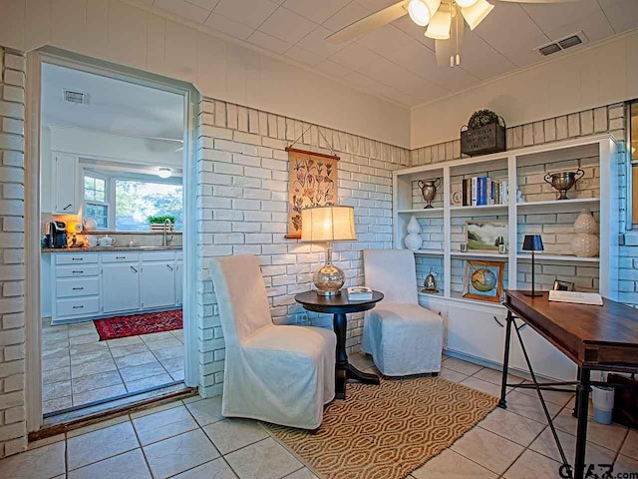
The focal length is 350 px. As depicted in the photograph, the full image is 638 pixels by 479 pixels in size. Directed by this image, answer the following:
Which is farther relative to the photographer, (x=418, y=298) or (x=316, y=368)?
(x=418, y=298)

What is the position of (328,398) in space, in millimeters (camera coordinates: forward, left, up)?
(2346, -64, -1068)

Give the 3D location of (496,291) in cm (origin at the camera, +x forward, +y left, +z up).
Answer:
(314, -160, -47)

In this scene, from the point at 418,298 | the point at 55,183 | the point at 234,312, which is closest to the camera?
the point at 234,312

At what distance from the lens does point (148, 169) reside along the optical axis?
17.8 ft

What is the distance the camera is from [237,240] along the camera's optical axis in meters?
2.63

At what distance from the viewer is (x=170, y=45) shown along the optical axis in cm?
232

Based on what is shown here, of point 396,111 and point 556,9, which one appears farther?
point 396,111

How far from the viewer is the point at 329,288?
2.73m

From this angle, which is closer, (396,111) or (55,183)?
(396,111)

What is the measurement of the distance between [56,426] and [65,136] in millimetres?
4013

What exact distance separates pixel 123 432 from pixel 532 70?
4.07 meters

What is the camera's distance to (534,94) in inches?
119

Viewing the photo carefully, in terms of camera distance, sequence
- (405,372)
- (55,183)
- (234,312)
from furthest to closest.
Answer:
(55,183) → (405,372) → (234,312)

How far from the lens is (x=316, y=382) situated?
203cm

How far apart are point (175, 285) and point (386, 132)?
373cm

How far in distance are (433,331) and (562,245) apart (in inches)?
51.3

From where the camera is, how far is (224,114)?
255 centimetres

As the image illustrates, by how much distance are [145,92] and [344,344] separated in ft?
9.98

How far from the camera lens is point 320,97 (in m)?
3.13

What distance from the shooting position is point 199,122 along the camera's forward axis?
2490 mm

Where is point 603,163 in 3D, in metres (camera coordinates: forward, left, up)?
(2.41, -1.96, 0.53)

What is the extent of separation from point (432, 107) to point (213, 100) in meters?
2.40
